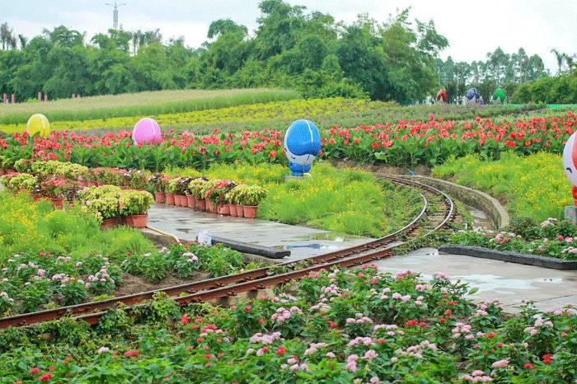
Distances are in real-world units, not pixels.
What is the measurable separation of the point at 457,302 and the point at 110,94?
64.9 m

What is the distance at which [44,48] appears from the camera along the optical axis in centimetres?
7497

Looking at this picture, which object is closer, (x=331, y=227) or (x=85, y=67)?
(x=331, y=227)

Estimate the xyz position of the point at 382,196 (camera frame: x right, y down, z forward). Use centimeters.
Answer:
(198, 9, 1943)

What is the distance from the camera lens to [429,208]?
59.8 ft

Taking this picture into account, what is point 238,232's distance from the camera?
1579cm

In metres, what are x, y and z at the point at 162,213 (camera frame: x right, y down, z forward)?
(-2.64, 0.44, 19.12)

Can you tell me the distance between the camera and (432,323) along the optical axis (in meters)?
8.74

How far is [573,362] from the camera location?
689cm

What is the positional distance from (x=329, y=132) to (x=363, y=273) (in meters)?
19.7

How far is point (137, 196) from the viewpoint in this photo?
51.4 ft

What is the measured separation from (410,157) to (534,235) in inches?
464

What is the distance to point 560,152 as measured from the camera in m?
24.5

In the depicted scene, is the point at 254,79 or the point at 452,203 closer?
the point at 452,203

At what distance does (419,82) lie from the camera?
71.7 metres

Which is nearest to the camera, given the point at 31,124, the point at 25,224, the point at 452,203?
the point at 25,224

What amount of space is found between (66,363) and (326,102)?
47.8 m

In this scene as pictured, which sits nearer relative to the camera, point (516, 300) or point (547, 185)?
point (516, 300)

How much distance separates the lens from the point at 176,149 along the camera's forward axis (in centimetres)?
2534

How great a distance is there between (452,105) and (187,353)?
147ft

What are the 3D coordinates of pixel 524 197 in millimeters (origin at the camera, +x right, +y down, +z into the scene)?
(4513, 100, 17573)

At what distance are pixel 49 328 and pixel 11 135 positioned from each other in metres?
27.9

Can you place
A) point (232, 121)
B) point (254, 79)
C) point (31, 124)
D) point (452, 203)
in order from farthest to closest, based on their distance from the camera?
point (254, 79) > point (232, 121) > point (31, 124) > point (452, 203)
